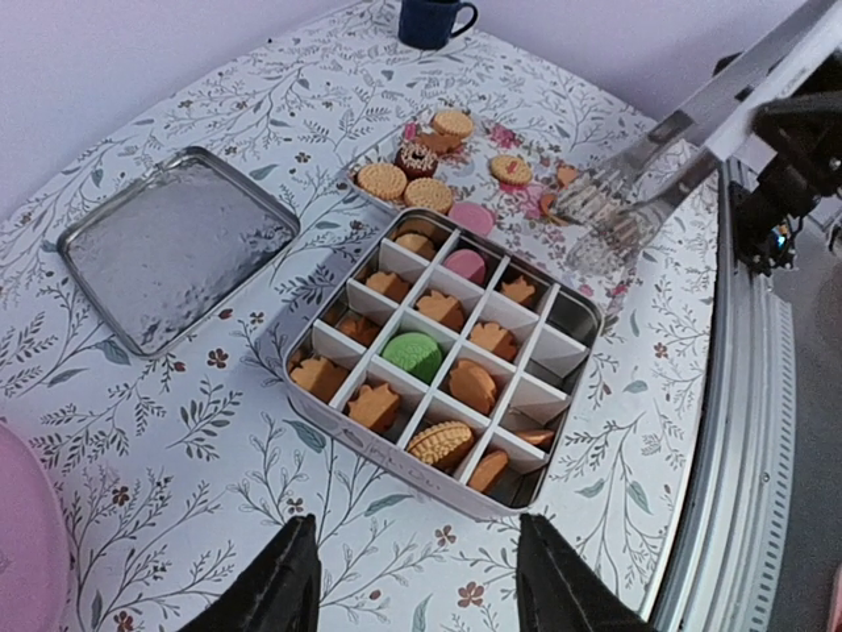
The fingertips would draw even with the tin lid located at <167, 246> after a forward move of 281 mm.
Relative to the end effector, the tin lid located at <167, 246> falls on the left.
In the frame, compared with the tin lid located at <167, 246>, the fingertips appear lower.
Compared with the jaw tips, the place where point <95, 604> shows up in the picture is lower.
